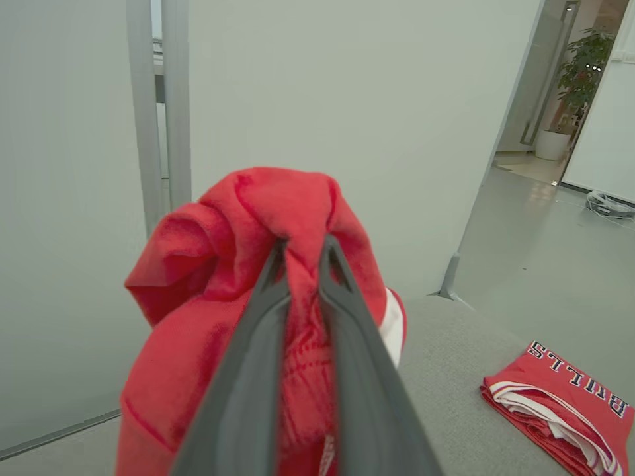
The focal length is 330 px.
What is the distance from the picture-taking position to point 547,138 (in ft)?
13.34

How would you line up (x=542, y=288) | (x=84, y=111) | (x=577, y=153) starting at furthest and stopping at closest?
(x=577, y=153), (x=542, y=288), (x=84, y=111)

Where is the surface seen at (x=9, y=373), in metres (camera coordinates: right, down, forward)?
(-0.525, 0.233, 0.502)

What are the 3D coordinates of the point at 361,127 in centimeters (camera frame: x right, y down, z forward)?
(9.8, -24.6, 71.9)

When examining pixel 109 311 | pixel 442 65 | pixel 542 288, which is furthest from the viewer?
pixel 542 288

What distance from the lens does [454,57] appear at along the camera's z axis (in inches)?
30.91

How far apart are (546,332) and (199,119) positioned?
5.026 ft

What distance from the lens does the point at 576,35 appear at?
3.63 metres

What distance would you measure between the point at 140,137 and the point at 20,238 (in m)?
0.23

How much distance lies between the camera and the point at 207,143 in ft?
1.77

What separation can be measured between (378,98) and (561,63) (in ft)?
14.71

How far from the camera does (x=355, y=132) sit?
2.341ft

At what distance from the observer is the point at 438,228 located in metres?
1.08

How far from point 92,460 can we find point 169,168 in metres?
0.41

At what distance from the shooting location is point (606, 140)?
120.43 inches

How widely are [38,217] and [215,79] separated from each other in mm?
343

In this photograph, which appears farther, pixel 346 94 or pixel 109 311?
pixel 346 94

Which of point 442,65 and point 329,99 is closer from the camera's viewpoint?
point 329,99

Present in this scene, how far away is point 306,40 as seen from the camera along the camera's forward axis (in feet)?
1.84

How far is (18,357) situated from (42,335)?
0.180 feet

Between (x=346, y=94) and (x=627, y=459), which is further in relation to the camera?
(x=346, y=94)

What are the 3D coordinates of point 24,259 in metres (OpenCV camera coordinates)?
(-0.445, 0.033, 0.450)

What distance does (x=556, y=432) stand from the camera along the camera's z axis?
0.42 meters
